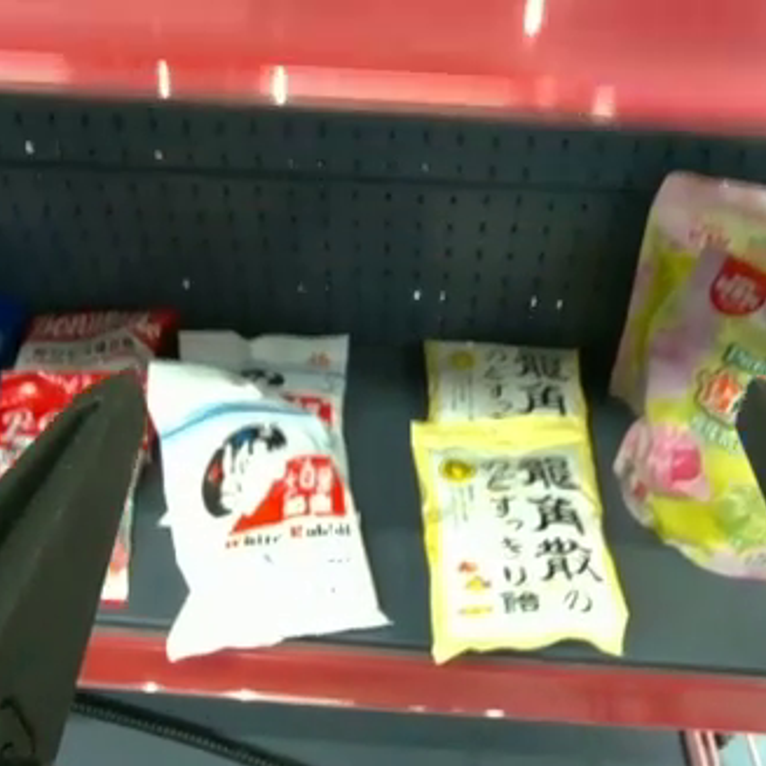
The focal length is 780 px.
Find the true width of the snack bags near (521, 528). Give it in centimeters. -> 12.3 centimeters
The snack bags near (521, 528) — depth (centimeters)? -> 53.4 centimeters
